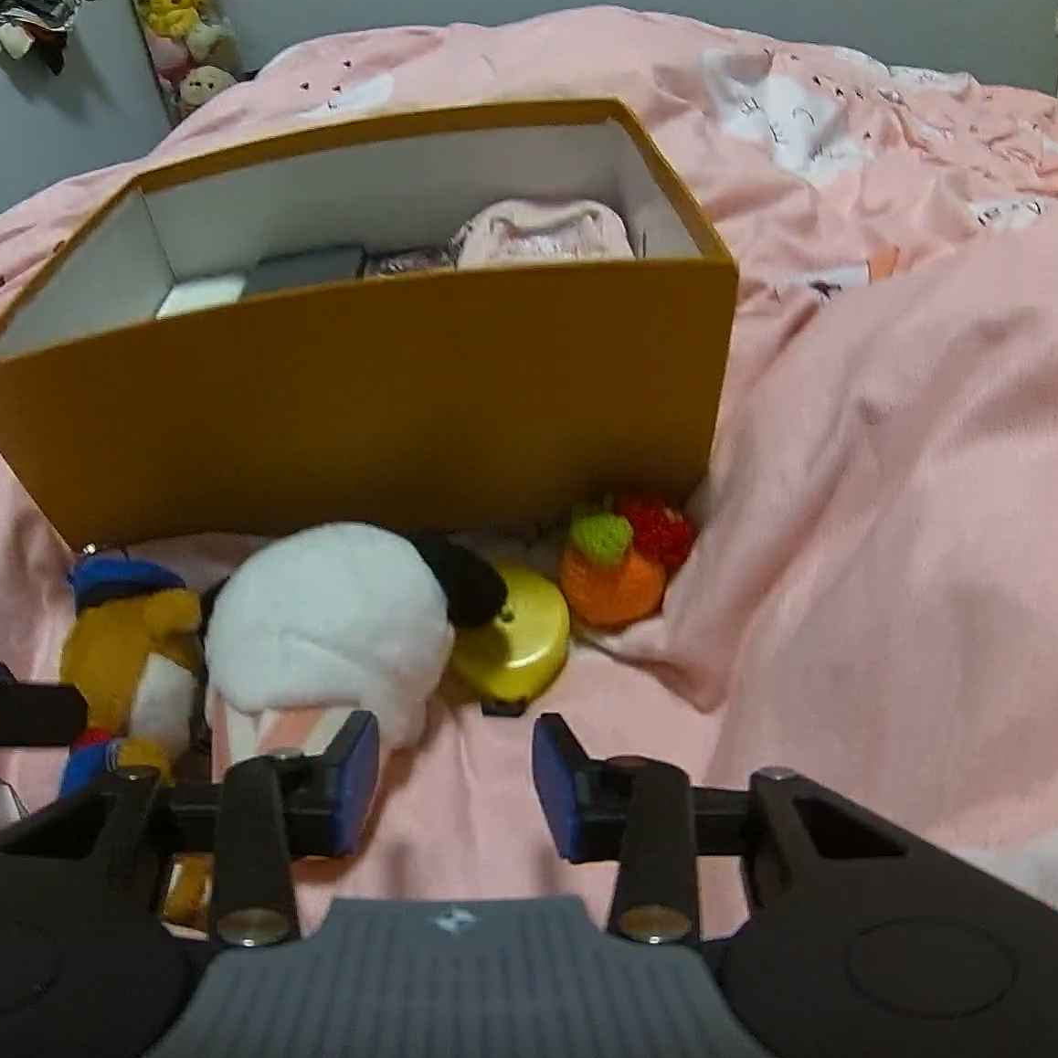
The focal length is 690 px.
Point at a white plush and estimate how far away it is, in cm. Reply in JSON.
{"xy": [338, 612], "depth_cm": 20.3}
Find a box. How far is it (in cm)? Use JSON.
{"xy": [145, 402], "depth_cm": 22.5}
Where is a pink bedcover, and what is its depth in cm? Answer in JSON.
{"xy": [936, 596], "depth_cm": 14.9}
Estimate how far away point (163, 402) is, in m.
0.226
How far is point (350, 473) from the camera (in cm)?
25.6
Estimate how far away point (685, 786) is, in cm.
8.8
